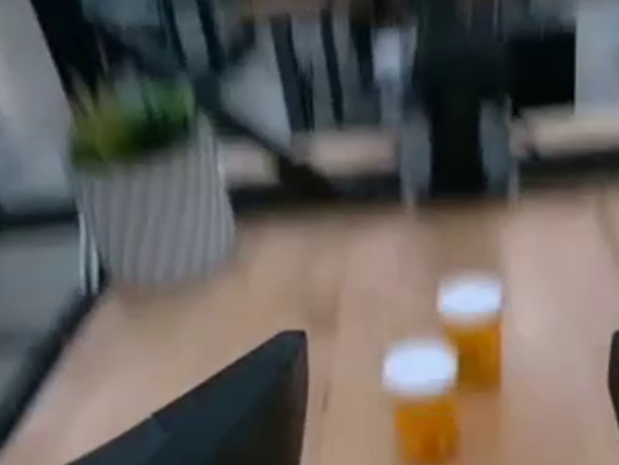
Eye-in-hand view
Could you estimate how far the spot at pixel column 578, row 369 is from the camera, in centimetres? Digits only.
45.4
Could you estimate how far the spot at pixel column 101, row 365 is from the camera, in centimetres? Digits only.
57.1
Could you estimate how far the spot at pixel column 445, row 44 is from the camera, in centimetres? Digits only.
62.4
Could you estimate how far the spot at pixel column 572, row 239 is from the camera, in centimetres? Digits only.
60.4
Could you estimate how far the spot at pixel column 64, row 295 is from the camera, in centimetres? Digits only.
65.7
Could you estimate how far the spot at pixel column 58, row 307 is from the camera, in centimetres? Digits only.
64.1
